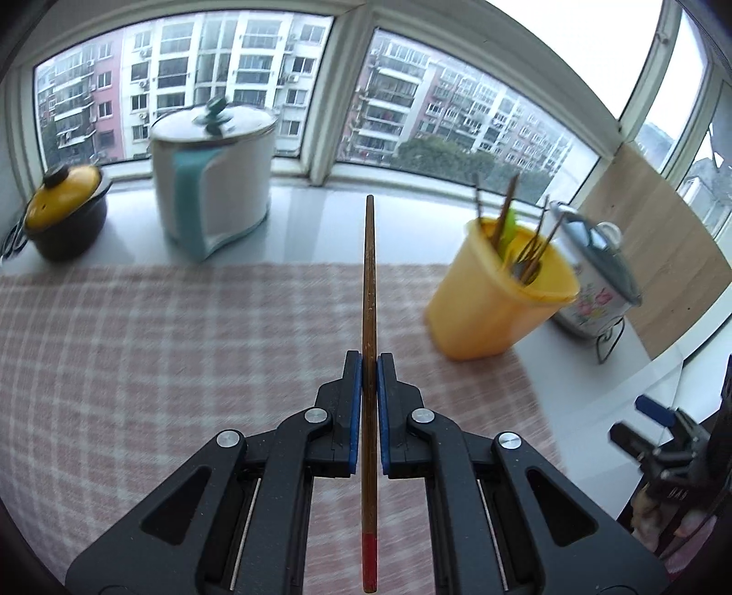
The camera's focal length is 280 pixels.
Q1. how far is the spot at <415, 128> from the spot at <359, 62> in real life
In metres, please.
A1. 0.201

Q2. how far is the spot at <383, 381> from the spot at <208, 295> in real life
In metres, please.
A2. 0.261

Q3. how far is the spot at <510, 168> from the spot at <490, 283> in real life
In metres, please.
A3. 0.580

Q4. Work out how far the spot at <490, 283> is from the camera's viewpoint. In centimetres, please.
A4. 23.6

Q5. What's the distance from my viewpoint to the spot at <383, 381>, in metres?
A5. 0.098

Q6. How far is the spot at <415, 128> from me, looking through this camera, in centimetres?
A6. 50.4

